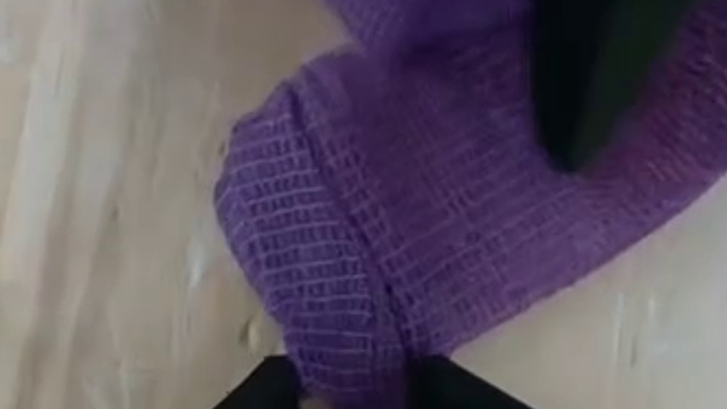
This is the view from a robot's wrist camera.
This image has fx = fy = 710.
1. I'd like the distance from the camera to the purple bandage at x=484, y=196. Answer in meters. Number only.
0.108
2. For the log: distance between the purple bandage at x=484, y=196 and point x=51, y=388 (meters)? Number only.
0.072
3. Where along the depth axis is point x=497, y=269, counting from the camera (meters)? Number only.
0.107
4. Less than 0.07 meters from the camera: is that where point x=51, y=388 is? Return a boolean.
false
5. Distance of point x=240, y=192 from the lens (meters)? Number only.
0.108
